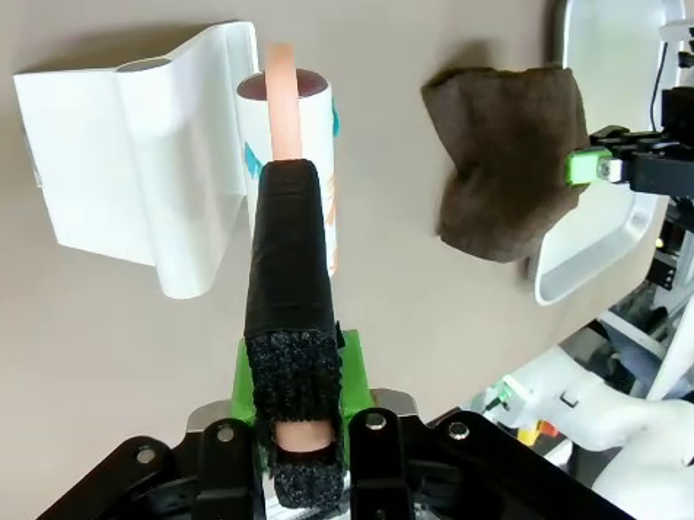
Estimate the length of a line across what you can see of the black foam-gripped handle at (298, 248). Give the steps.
Actual span ≈ 1.9 cm
Edges: (253, 249), (325, 248)
Span in pixels = sqrt((325 - 253)^2 + (249 - 248)^2) = 72 px
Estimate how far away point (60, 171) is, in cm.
26.1
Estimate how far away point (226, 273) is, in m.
0.362
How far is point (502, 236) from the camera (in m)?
0.392
